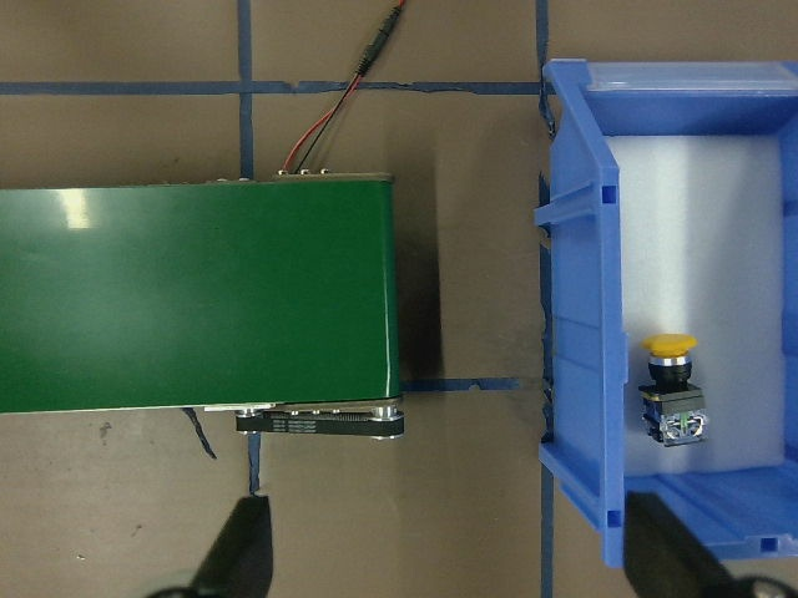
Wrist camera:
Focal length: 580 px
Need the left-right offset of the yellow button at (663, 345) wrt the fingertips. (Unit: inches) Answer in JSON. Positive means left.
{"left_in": -7.0}
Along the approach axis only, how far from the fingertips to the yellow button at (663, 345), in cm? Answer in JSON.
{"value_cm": 26.0}
